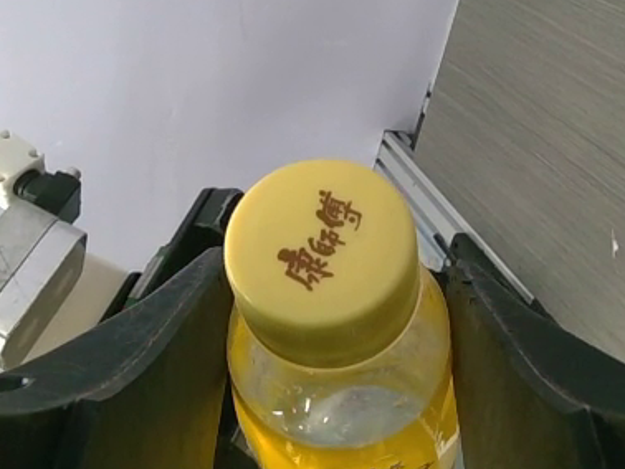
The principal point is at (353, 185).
<question>how far is the bottle from the camera along each axis (x right, y down, z forward)? give three numbers in mm.</question>
<answer>(-2, 22, 107)</answer>
